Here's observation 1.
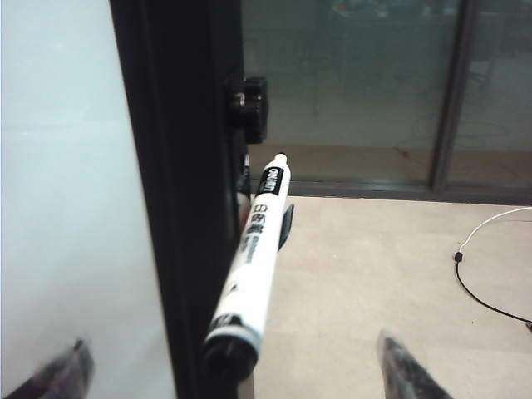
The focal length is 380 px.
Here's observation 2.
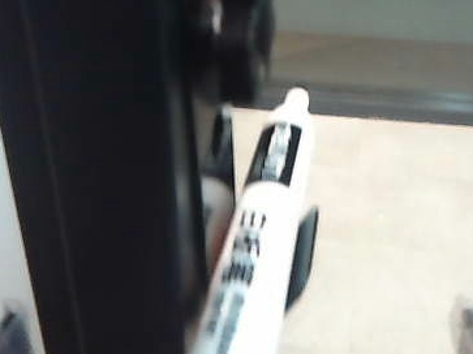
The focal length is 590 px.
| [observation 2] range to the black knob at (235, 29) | 3.5 inches |
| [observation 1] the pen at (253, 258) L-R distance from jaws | 0.1 inches right |
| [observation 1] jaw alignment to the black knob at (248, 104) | 0.0 inches right and 1.7 inches up |
